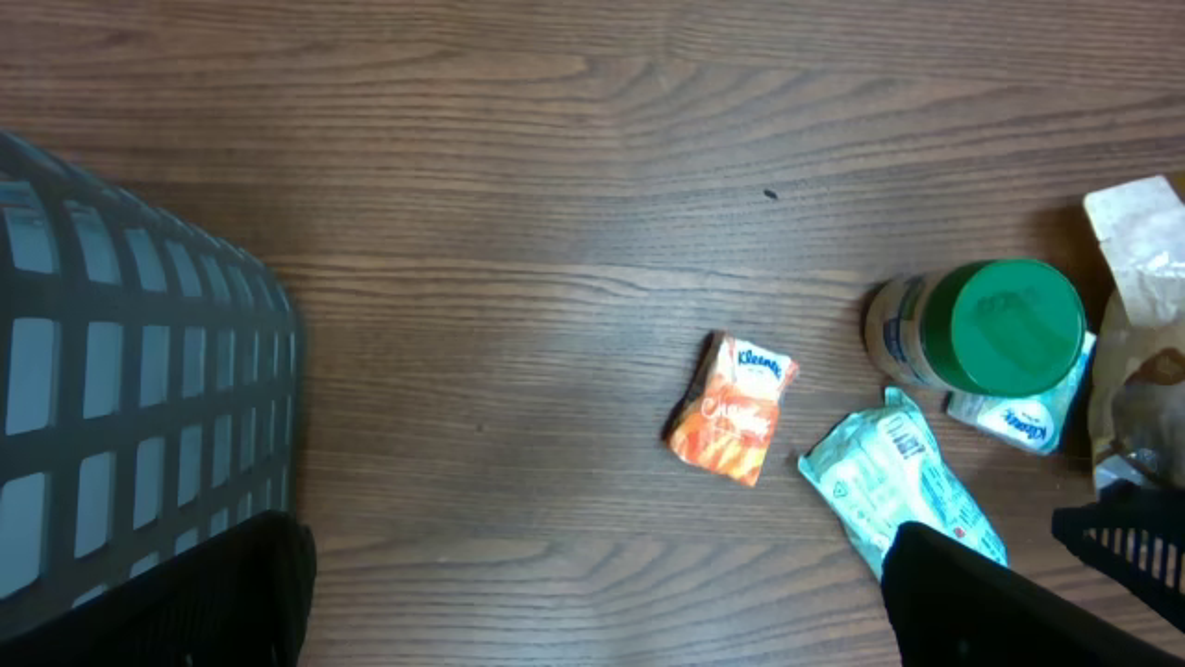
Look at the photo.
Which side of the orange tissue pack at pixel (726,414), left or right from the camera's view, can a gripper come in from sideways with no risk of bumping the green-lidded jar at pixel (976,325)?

left

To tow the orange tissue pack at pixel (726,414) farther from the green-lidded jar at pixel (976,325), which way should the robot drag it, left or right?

left

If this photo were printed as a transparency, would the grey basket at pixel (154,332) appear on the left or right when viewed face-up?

left

